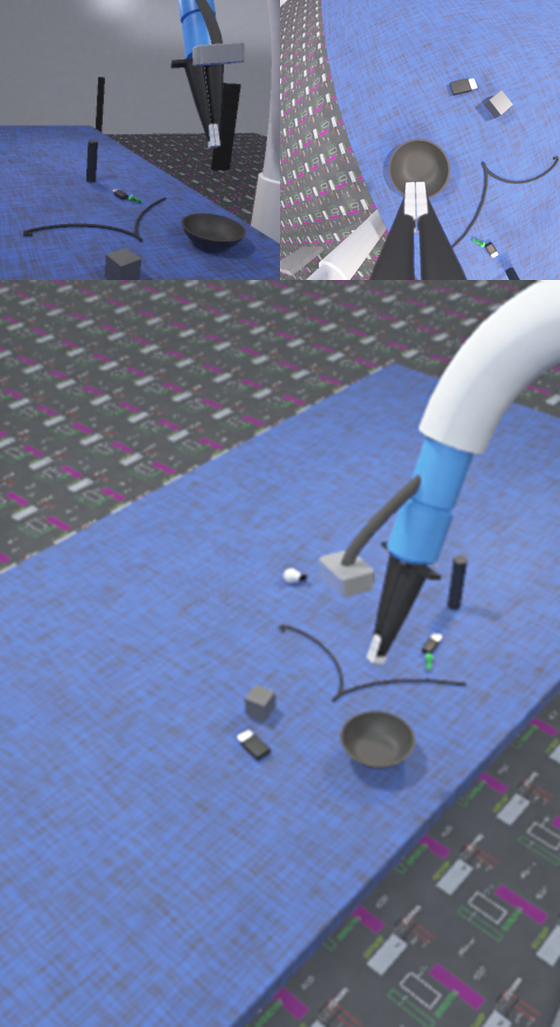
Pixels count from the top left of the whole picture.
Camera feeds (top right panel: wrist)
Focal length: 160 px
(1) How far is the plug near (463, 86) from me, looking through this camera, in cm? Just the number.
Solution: 23.9
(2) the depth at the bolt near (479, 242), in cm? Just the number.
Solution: 22.8
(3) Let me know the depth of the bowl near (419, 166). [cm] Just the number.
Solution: 24.9
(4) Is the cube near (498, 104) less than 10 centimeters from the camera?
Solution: nope
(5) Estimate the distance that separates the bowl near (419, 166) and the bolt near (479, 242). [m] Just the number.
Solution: 0.181
